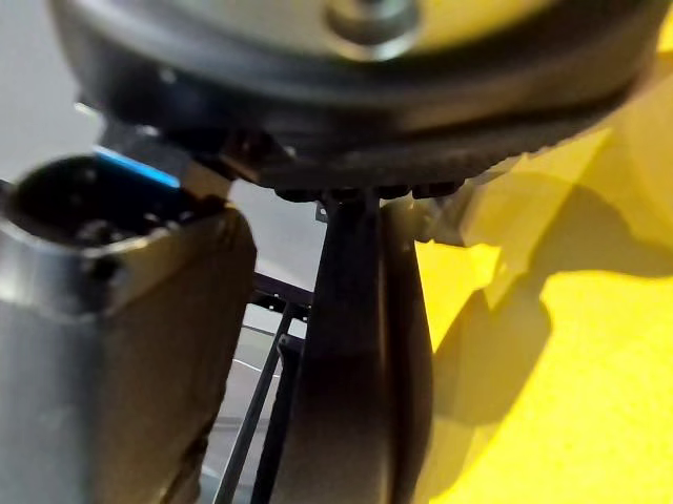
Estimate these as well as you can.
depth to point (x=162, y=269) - 4.7 cm
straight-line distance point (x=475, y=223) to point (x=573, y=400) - 6.6 cm
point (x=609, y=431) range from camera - 6.3 cm
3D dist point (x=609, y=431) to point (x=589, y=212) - 5.3 cm
